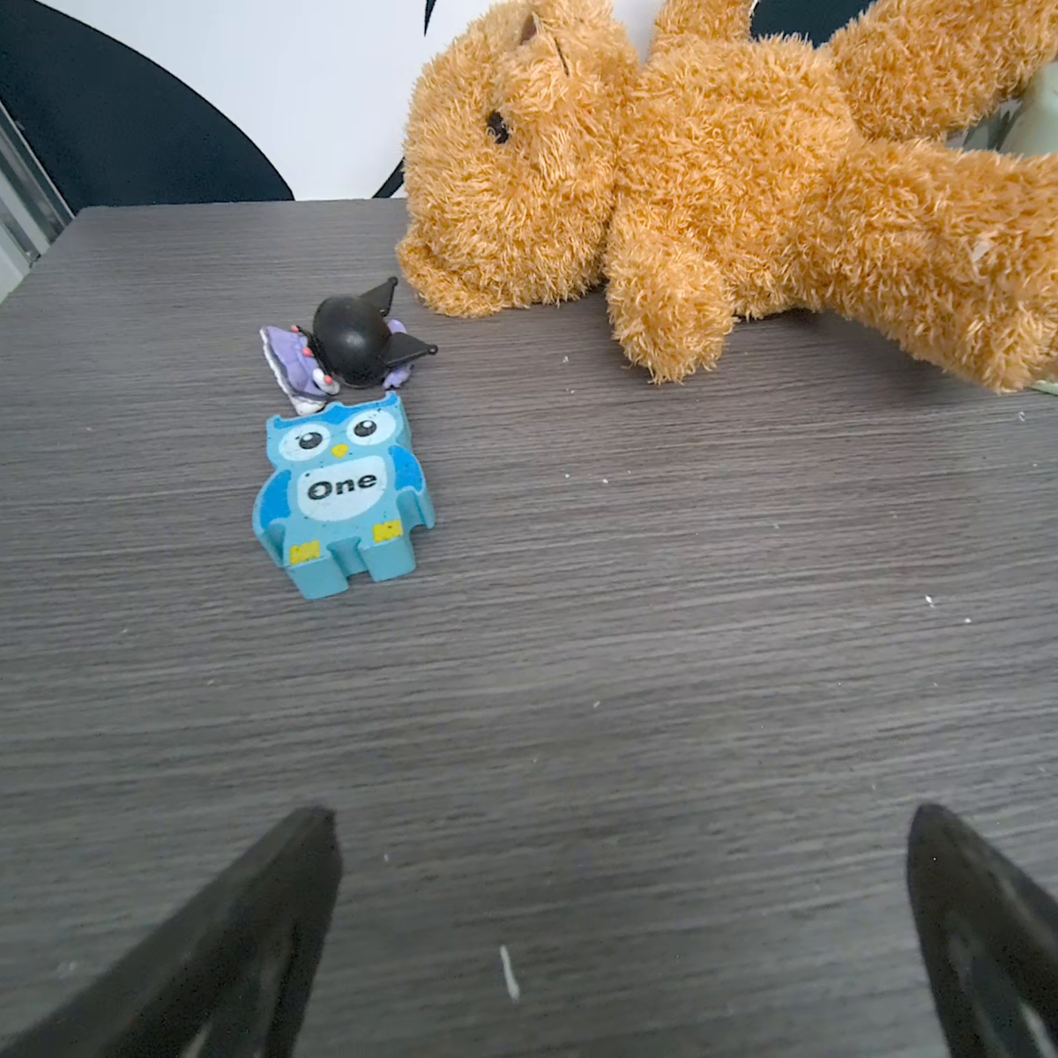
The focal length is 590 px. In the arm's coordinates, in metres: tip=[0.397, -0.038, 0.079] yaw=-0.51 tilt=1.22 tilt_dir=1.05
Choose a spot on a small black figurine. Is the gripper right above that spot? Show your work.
Small black figurine: at (355, 346)
Where the gripper would land: (603, 927)
Gap right in the picture ≈ -0.099 m
Gap up in the picture ≈ 0.176 m
Picture right, in the arm's axes = (cos(yaw), sin(yaw)) = (cos(-0.51), sin(-0.51)) = (0.873, -0.488)
Picture up, in the arm's axes = (-sin(yaw), cos(yaw)) = (0.488, 0.873)
Move = gap right × picture right + gap up × picture up = -0.099 × (0.873, -0.488) + 0.176 × (0.488, 0.873) = (-0.001, 0.202) m
Target = tip + move = (0.397, -0.038) + (-0.001, 0.202) = (0.396, 0.164) m
Distance to move = √((-0.001)² + 0.202²) = 0.202 m
Lined up (within 0.02 m)? 0.202 ≥ 0.02, so no
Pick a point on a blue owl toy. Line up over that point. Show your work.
Blue owl toy: at (342, 496)
Where the gripper would land: (603, 927)
Gap right in the picture ≈ -0.085 m
Gap up in the picture ≈ 0.104 m
Picture right, in the arm's axes = (cos(yaw), sin(yaw)) = (cos(-0.51), sin(-0.51)) = (0.873, -0.488)
Picture up, in the arm's axes = (-sin(yaw), cos(yaw)) = (0.488, 0.873)
Move = gap right × picture right + gap up × picture up = -0.085 × (0.873, -0.488) + 0.104 × (0.488, 0.873) = (-0.023, 0.132) m
Target = tip + move = (0.397, -0.038) + (-0.023, 0.132) = (0.374, 0.094) m
Distance to move = √((-0.023)² + 0.132²) = 0.134 m
Lined up already (within 0.02 m)? 0.134 ≥ 0.02, so no
